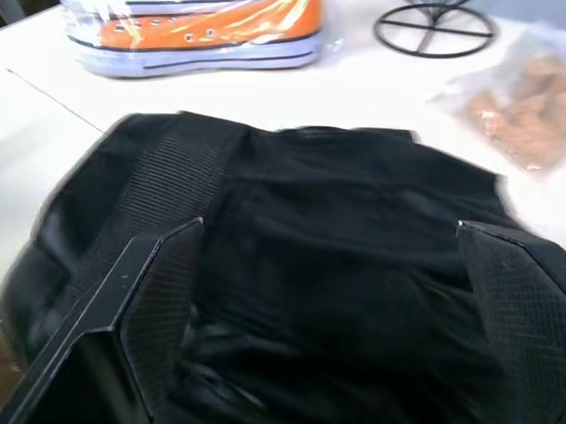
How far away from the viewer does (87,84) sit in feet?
1.372

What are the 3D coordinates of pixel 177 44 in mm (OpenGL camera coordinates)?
(-110, 177, -379)

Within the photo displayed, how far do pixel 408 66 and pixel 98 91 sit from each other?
34.4cm

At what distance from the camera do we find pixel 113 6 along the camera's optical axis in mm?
378

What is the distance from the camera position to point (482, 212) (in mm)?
208

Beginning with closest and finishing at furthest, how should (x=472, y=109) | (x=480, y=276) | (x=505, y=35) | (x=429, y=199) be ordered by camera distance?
1. (x=480, y=276)
2. (x=429, y=199)
3. (x=472, y=109)
4. (x=505, y=35)

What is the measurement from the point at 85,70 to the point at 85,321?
1.567 ft

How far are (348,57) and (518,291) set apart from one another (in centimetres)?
38.9

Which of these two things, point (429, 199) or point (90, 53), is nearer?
point (429, 199)

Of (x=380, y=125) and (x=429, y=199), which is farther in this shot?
(x=380, y=125)

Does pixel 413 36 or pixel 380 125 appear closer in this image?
pixel 380 125

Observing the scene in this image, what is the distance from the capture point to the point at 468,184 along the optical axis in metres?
0.223

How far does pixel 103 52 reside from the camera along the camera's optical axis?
1.262 feet

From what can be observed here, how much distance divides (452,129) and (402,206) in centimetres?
14.9

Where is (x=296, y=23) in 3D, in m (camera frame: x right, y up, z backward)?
(0.013, 0.194, -0.374)

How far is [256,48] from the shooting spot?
14.85 inches

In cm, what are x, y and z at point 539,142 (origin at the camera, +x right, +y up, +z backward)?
(20.5, 5.6, -29.4)

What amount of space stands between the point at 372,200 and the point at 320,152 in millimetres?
43

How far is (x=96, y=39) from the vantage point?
1.259ft

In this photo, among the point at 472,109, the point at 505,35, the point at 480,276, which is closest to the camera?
the point at 480,276

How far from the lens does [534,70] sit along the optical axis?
0.337 m

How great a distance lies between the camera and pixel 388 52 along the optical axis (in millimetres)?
416

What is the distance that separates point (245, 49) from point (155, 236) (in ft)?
1.139
